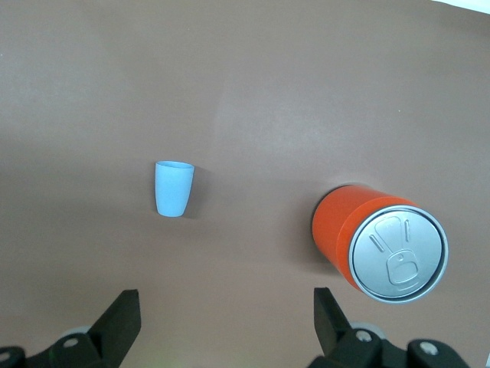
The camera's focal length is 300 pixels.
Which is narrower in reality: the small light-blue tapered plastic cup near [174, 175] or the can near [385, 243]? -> the small light-blue tapered plastic cup
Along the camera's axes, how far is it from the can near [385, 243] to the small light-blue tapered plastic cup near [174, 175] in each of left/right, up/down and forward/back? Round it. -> left: 37 centimetres, up: 11 centimetres and forward: 11 centimetres
